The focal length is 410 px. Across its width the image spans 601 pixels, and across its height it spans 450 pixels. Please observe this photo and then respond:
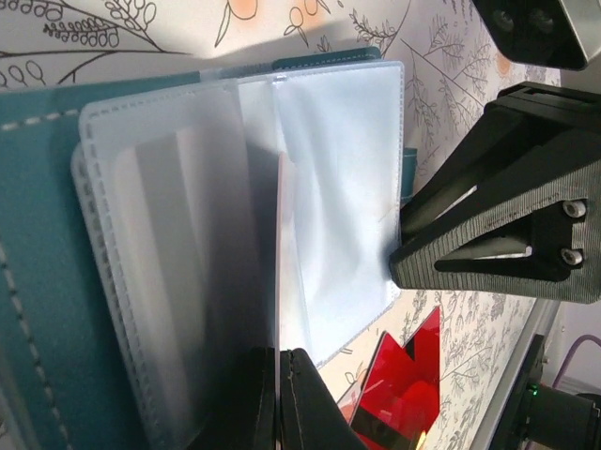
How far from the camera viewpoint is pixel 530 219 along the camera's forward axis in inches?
7.11

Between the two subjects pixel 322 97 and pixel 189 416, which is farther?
pixel 322 97

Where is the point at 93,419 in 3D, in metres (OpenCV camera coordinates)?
(-0.041, 0.038, 0.077)

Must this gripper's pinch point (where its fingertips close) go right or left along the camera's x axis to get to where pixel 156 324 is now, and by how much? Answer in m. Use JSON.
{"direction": "left", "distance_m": 0.025}

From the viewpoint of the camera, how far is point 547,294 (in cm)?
16.3

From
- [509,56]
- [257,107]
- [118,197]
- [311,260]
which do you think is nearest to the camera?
[118,197]

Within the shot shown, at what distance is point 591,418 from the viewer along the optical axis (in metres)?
0.426

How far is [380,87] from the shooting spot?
0.445 feet

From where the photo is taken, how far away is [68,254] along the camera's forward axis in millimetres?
70

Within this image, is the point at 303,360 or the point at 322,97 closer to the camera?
the point at 303,360

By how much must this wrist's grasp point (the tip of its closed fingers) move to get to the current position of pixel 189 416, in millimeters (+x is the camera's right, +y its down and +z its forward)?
(-21, 11, -2)

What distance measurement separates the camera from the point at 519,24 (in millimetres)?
147

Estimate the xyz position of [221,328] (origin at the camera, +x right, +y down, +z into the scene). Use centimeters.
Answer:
(-2.0, 2.6, 10.0)

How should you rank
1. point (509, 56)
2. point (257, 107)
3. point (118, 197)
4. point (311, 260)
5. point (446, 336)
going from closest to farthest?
point (118, 197) → point (257, 107) → point (311, 260) → point (509, 56) → point (446, 336)

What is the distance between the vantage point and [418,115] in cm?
19.8

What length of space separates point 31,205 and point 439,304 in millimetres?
237

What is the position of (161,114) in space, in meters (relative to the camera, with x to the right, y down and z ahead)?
(-0.029, -0.023, 0.084)

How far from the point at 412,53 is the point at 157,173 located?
146 mm

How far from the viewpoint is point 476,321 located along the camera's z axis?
0.326 meters

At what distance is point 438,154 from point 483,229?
0.277 ft

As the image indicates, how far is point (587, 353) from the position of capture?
72.8 cm

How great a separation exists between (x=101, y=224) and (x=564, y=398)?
523 mm

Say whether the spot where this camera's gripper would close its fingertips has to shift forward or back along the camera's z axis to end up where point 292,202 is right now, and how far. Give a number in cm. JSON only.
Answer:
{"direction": "forward", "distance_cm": 2.4}

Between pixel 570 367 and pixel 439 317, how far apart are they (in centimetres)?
65.7

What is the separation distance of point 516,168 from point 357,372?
106 millimetres

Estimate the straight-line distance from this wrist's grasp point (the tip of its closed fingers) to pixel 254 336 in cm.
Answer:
1.6

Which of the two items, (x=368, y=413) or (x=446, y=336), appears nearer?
(x=368, y=413)
